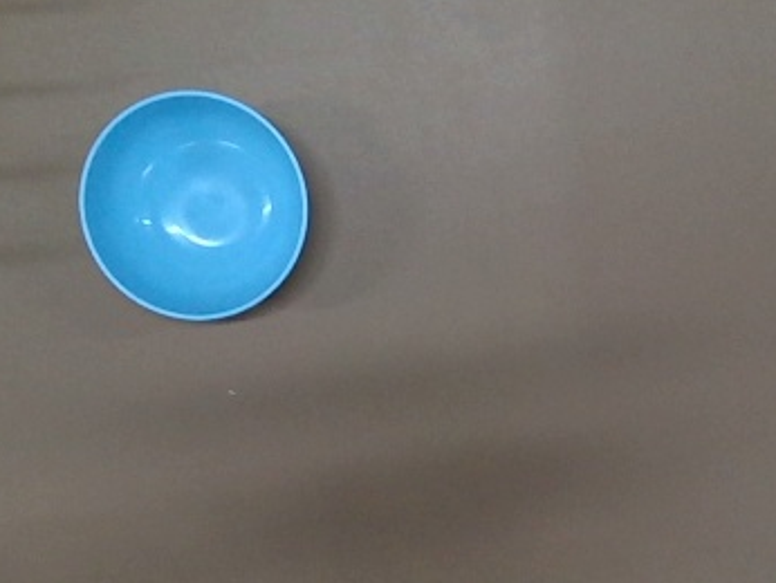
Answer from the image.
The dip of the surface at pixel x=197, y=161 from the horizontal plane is 15 deg.
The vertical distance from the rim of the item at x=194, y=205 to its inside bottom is 1.4 inches.
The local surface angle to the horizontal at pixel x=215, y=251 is 11 deg.
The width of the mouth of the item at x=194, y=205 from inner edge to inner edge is 5.0 inches.
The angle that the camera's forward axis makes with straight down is 7 deg.
